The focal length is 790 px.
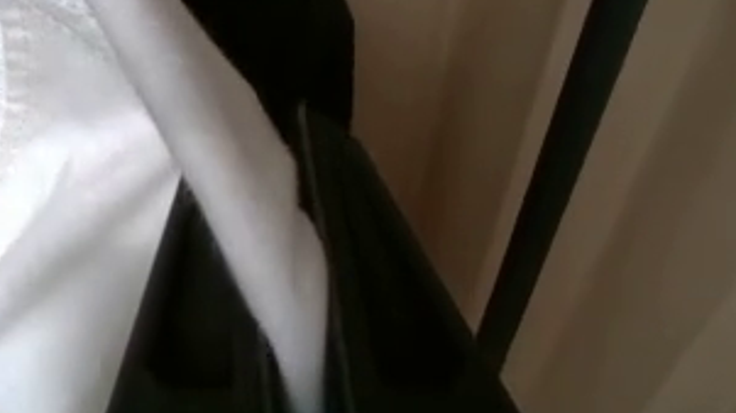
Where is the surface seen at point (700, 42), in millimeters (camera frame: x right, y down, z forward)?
(276, -140, 727)

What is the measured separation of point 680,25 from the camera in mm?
719

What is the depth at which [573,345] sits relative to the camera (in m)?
1.067

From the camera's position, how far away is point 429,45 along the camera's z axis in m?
0.781

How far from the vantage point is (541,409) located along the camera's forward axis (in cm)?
117.7

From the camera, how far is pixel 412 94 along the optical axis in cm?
83.0

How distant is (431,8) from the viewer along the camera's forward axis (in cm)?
75.0

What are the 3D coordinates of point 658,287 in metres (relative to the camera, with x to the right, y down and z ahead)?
(0.312, 0.088, 0.948)

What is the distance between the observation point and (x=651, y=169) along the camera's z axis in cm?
83.9

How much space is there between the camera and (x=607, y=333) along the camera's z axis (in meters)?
1.032

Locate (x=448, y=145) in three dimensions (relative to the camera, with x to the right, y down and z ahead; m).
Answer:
(0.082, -0.065, 0.869)

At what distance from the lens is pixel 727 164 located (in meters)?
0.811
